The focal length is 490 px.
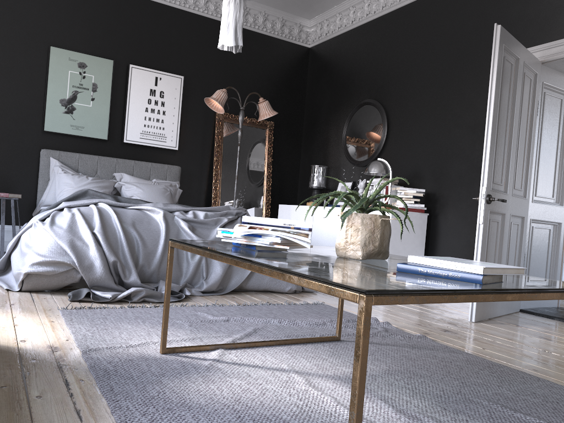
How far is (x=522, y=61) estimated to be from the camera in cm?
423

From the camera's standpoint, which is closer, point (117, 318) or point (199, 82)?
point (117, 318)

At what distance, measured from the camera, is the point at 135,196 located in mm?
6014

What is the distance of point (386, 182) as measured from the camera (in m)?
1.98

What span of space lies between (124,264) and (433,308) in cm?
271

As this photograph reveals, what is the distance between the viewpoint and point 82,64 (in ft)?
20.6

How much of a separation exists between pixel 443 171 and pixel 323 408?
166 inches

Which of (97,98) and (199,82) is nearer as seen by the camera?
(97,98)

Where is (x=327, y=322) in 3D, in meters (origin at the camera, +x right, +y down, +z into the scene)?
(0.32, 0.70, 3.39)

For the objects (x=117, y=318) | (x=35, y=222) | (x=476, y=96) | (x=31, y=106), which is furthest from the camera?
(x=31, y=106)

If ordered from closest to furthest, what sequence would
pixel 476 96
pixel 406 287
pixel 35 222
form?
pixel 406 287
pixel 35 222
pixel 476 96

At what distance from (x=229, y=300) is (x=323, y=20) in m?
5.38

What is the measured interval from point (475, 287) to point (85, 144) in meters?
6.01

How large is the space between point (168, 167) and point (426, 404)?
549cm

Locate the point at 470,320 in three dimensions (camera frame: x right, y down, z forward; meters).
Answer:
(1.50, 0.79, 3.88)

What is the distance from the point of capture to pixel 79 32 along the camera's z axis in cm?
627

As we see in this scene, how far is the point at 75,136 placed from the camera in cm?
631

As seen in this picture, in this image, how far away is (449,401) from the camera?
6.68ft

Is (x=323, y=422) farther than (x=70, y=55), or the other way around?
(x=70, y=55)

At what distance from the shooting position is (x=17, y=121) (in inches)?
235

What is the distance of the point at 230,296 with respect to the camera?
4.17 metres

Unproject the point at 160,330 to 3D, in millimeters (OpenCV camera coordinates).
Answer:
(-702, 627, 2812)

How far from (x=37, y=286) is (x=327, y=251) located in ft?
7.86
